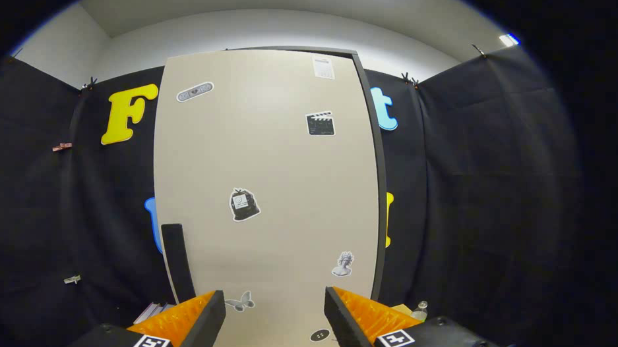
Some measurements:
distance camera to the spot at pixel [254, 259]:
29.7 centimeters
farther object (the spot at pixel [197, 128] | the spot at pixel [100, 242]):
the spot at pixel [100, 242]
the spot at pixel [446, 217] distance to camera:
106.3 centimeters
